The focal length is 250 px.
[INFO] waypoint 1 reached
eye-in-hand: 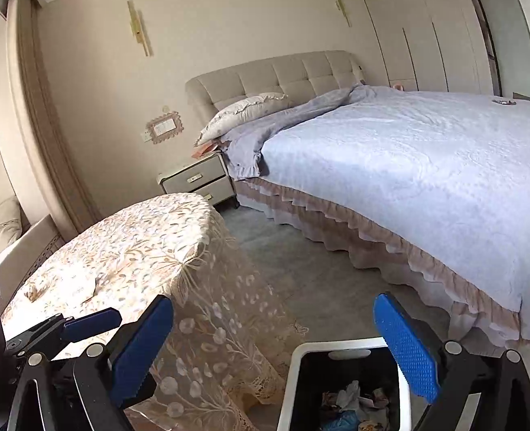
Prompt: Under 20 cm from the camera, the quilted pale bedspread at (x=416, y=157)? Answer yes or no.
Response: No

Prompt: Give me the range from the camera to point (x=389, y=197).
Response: About 61.1 cm

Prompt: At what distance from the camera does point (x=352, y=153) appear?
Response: About 71.8 cm

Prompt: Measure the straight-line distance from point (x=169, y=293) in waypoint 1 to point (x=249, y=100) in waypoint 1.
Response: About 157.8 cm

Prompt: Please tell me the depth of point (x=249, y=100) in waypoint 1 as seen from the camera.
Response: About 158.1 cm

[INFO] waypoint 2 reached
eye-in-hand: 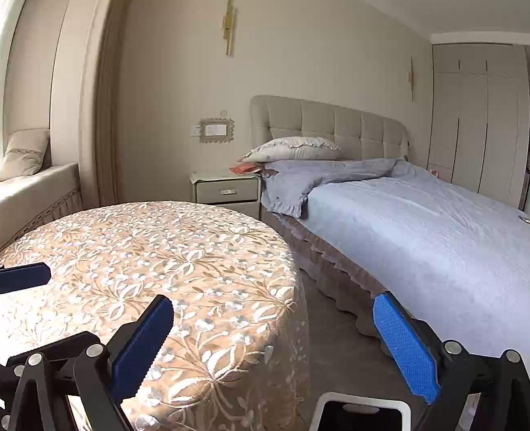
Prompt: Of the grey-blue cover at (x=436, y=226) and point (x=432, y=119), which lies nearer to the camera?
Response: The grey-blue cover at (x=436, y=226)

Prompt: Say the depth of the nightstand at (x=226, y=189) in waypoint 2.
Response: About 170.2 cm

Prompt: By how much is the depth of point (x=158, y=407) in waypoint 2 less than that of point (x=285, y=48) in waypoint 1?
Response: 186.4 cm

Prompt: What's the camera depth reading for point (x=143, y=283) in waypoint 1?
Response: About 31.0 cm

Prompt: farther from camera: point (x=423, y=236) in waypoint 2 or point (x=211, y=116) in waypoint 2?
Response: Point (x=211, y=116) in waypoint 2

